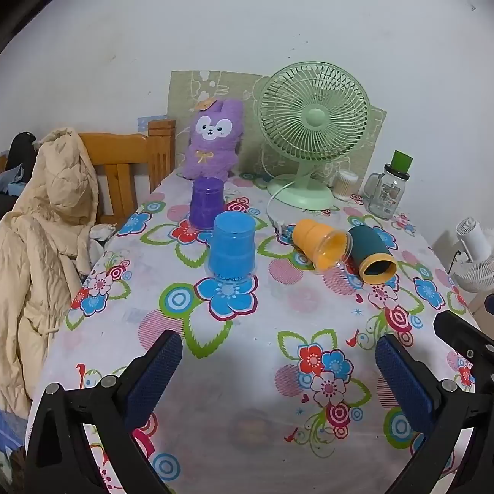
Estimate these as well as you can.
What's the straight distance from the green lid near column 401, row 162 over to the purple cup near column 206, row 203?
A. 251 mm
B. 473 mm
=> B
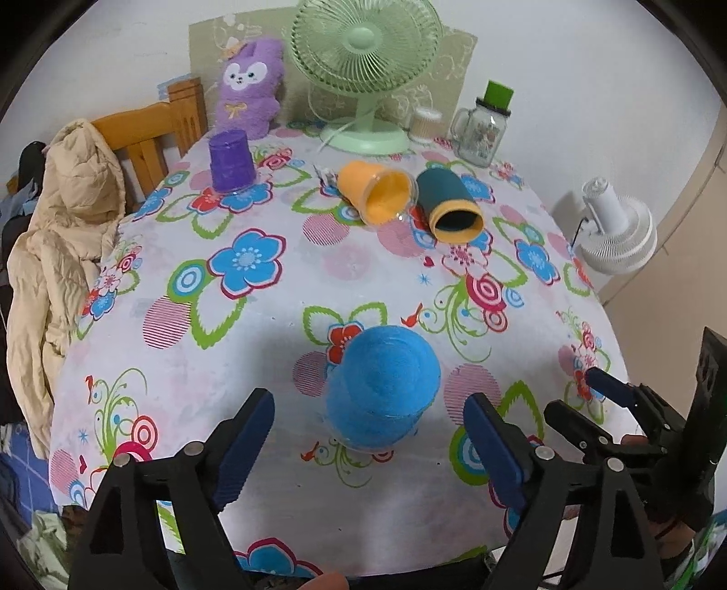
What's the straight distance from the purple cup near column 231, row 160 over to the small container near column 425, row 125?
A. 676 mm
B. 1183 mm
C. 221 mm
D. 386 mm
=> D
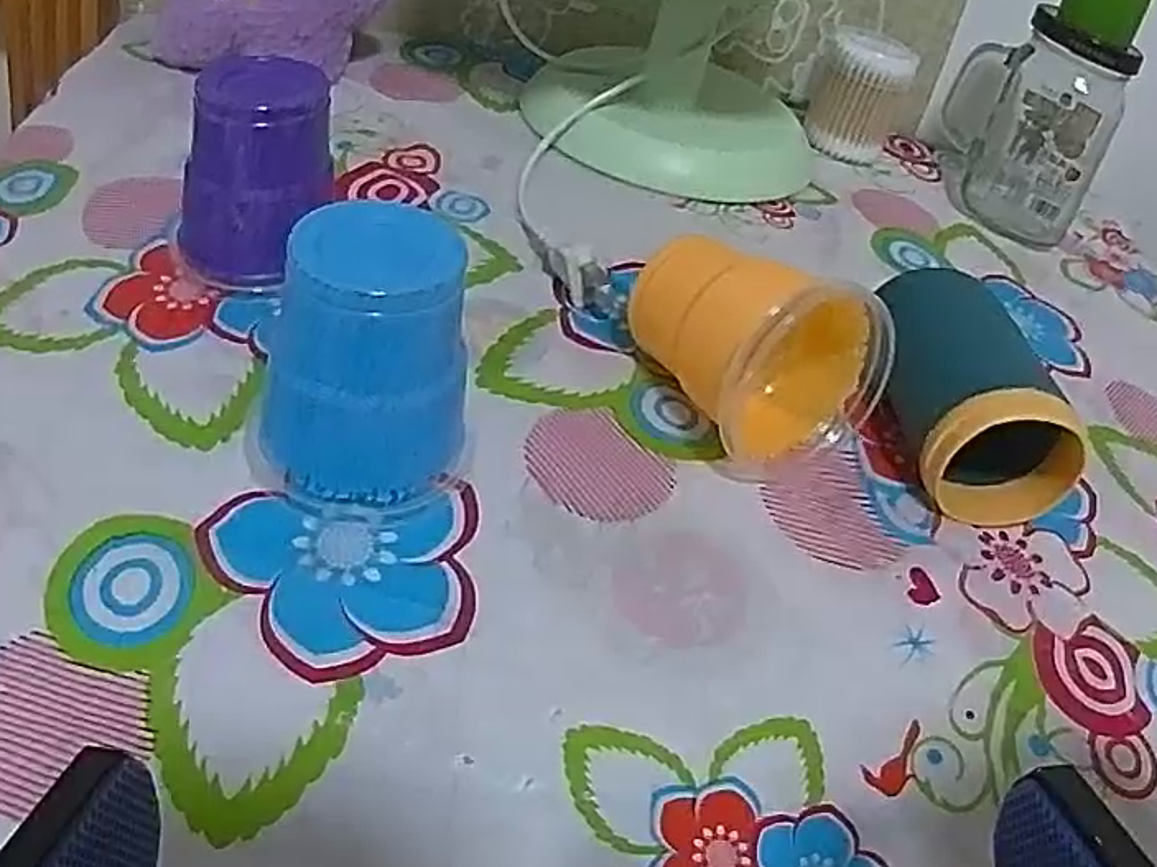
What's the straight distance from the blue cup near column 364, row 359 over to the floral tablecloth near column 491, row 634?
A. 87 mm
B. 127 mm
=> A
